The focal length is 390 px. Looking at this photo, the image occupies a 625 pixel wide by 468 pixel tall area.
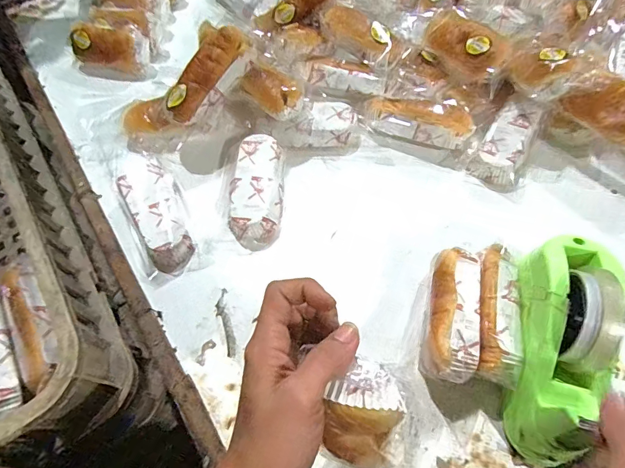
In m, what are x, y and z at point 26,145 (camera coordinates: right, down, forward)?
(-0.385, -0.119, 0.529)

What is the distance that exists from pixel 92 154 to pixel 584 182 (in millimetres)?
707

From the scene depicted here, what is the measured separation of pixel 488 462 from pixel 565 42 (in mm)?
553

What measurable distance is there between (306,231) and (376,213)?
96 mm

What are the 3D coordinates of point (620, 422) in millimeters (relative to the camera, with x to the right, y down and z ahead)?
(201, 123, 257)

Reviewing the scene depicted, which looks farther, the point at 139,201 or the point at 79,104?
the point at 79,104

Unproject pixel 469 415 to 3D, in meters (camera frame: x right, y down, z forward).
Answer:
(0.162, 0.187, 0.405)

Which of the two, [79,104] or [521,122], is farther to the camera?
[79,104]

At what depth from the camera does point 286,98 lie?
522mm

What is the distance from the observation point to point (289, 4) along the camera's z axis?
62.0 cm

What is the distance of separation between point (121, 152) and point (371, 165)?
37.1 cm

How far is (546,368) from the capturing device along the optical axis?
1.162 ft

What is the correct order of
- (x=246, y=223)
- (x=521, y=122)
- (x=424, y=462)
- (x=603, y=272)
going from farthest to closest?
(x=521, y=122), (x=246, y=223), (x=424, y=462), (x=603, y=272)

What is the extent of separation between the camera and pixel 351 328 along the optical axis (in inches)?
10.05

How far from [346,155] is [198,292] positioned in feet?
0.92

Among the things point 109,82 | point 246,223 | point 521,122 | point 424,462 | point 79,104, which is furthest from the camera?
point 109,82

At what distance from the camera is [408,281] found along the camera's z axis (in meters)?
0.48

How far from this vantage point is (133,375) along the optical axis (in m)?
0.39

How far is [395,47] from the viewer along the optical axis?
0.57 m

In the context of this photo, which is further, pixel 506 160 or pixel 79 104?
pixel 79 104

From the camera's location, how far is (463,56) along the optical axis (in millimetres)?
560

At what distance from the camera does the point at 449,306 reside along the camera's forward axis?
39.3 centimetres

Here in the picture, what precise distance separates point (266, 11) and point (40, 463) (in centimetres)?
64.7
